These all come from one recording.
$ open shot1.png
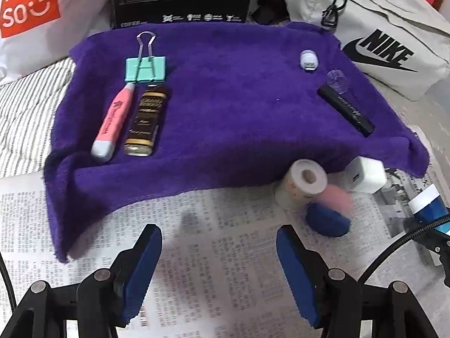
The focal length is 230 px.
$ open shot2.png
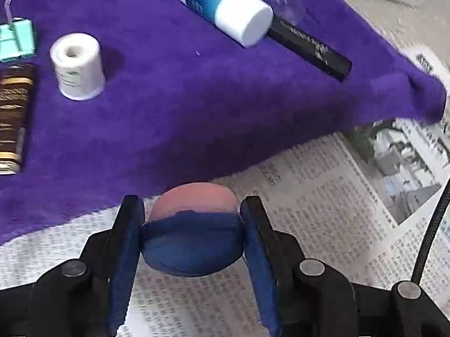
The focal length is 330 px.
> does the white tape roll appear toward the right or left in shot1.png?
right
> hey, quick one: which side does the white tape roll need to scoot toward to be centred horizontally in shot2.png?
right
